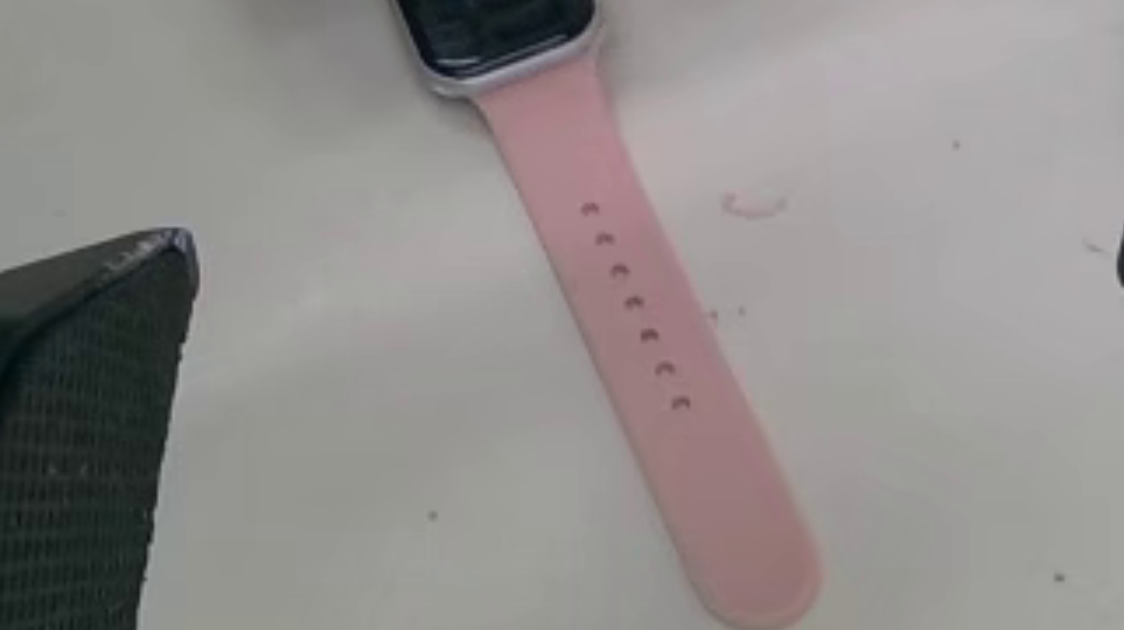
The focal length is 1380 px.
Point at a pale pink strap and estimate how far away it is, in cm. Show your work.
Pixel: (681, 404)
Opposite edges: (532, 77), (781, 625)
Apparent span = sqrt((781 - 532)**2 + (625 - 77)**2) = 602 px
Actual span ~ 10.5 cm
Depth = focal length * actual span / apparent span = 1380 * 10.5 / 602 = 24.1 cm
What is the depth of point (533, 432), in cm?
23.3
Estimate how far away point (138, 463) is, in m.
0.090
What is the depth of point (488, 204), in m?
0.254
